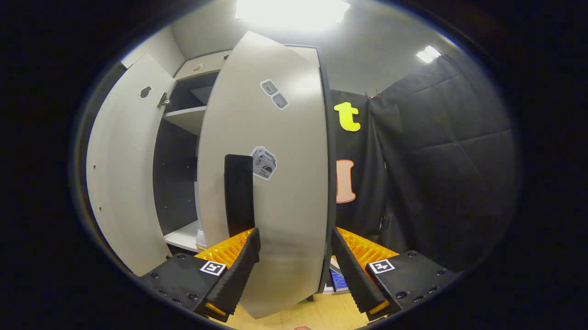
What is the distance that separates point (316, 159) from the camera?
0.303m

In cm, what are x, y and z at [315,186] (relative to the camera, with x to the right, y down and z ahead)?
(4.1, 4.2, 29.7)

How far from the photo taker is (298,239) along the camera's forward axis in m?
0.279

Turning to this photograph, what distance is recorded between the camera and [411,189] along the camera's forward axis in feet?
2.182

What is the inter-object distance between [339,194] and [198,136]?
2.980 feet

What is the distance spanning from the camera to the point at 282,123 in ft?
0.930

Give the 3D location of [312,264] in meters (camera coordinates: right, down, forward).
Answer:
(0.041, 0.267, 0.284)

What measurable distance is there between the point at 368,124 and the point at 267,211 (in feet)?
3.706

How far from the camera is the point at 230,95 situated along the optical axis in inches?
9.96

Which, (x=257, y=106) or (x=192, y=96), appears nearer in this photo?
(x=257, y=106)

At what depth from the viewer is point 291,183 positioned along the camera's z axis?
11.12 inches

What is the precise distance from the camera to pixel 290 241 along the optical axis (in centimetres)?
27.4

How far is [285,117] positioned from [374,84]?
1320 millimetres

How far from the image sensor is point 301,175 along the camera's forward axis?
0.289 metres

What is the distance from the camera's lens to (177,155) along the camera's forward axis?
1.292 ft

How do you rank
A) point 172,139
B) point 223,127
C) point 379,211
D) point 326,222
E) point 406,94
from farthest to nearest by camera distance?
point 379,211
point 406,94
point 172,139
point 326,222
point 223,127

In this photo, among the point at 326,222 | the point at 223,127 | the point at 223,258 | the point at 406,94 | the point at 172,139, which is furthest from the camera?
the point at 406,94

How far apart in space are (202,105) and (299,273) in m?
0.796

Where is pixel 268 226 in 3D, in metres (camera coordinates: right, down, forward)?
(-0.052, 0.128, 0.264)

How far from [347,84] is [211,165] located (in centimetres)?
133.3

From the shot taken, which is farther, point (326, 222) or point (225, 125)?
point (326, 222)

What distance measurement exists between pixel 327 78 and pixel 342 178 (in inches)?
29.68

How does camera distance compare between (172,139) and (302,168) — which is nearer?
(302,168)
